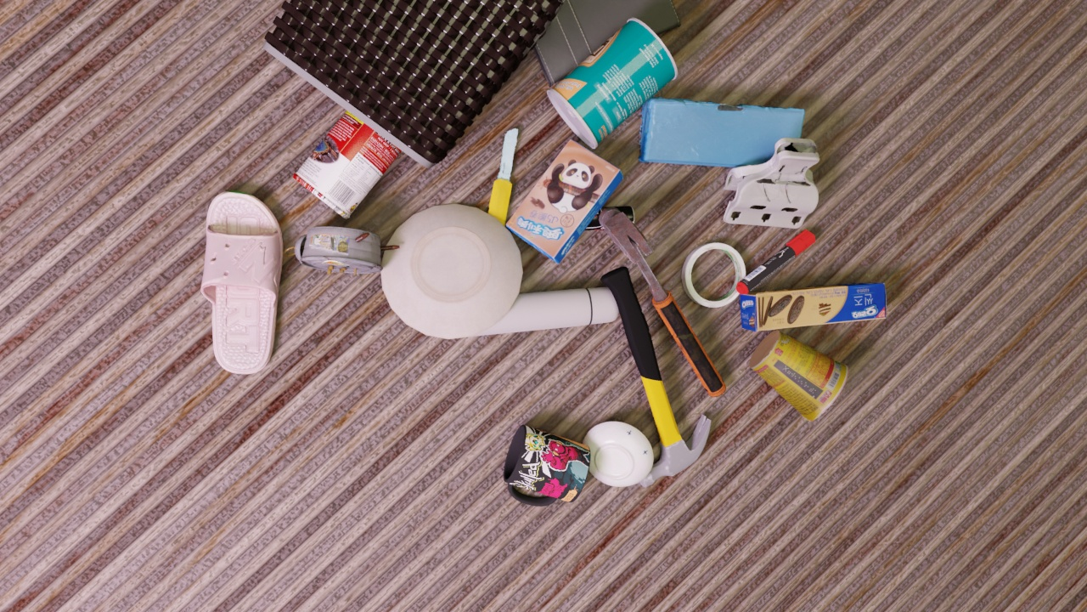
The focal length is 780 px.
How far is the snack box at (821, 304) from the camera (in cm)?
114.7
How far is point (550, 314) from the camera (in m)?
1.05
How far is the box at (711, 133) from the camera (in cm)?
111.6
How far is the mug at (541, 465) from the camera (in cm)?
109.0
